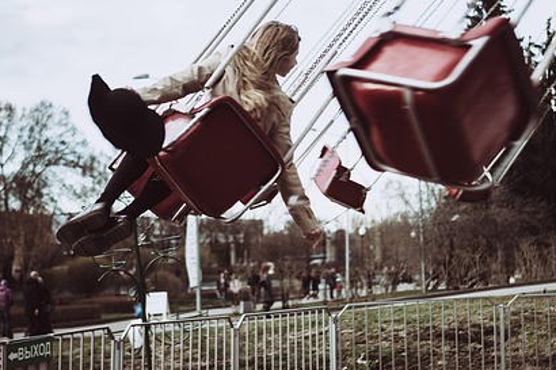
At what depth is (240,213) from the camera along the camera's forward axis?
397 cm

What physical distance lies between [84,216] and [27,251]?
44084mm

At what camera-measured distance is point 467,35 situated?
272 cm

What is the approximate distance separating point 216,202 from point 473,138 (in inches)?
52.4

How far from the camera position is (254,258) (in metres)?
64.2

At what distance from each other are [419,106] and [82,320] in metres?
30.9

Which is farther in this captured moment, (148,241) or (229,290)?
(229,290)

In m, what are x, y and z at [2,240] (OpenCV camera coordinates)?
(-14.63, 2.93, 45.08)

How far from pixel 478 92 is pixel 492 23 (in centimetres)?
23

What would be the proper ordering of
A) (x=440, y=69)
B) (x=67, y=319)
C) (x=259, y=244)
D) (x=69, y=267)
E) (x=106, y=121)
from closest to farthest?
(x=440, y=69)
(x=106, y=121)
(x=67, y=319)
(x=69, y=267)
(x=259, y=244)

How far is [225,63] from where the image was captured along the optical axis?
344 centimetres

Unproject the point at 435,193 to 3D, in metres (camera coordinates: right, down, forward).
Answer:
(6.66, 0.35, 34.73)

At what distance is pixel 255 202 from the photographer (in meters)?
4.04

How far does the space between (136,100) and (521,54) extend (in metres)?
1.57

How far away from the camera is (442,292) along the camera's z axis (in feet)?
88.7

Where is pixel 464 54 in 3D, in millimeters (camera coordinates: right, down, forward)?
(610, -425, 2671)

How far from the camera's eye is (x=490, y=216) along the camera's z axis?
32.4 m

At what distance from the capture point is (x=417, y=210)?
1433 inches

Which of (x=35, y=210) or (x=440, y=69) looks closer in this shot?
(x=440, y=69)

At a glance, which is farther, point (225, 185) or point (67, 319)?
point (67, 319)

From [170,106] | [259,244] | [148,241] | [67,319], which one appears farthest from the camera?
[259,244]

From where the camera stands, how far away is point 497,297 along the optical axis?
1365 centimetres

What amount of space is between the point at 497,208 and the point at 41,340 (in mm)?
27771
